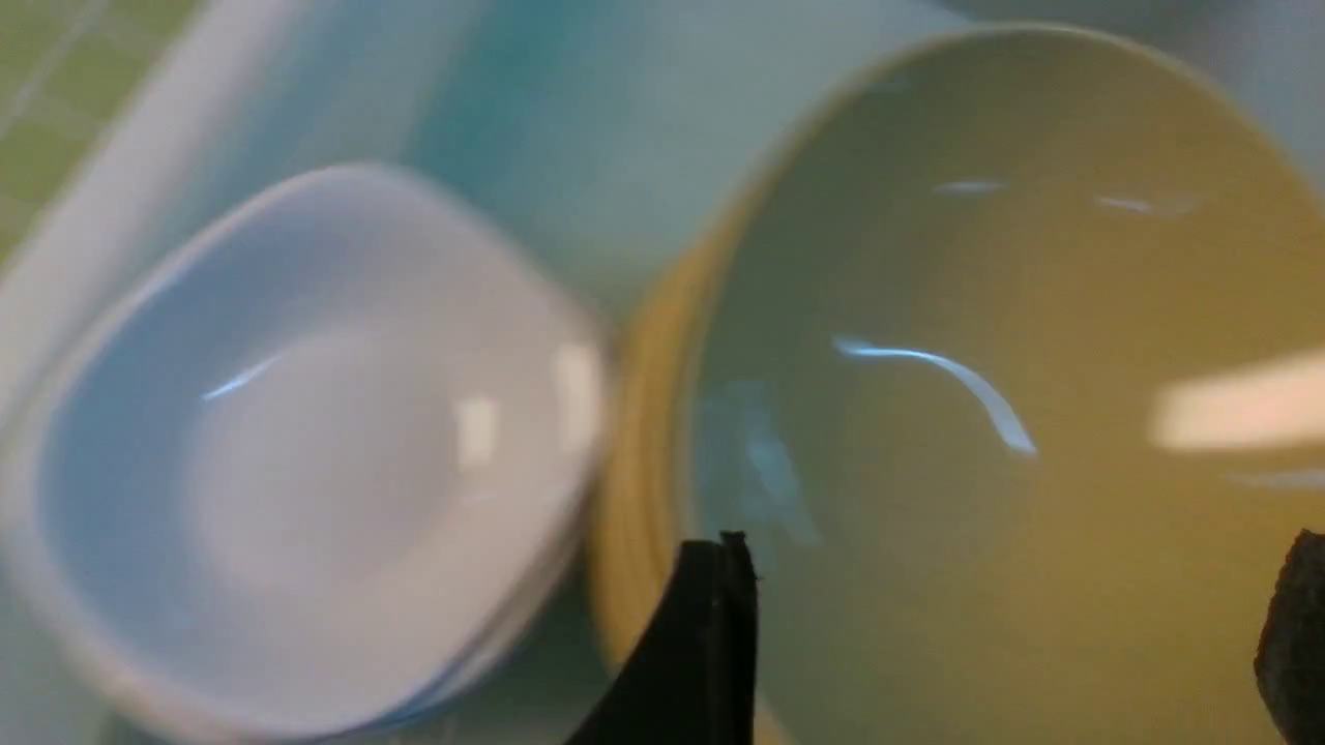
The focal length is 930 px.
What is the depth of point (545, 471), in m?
0.266
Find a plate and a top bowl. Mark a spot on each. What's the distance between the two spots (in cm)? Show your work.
Plate: at (311, 466), depth ~ 26.1 cm
Top bowl: at (983, 361), depth ~ 32.0 cm
Offset across the image ~ 20.9 cm
Depth offset = 32.0 - 26.1 = 5.9 cm
Distance = sqrt(offset across the image**2 + depth offset**2) = sqrt(20.9**2 + 5.9**2) = 21.7 cm
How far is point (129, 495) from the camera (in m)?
0.232
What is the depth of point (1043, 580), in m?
0.301
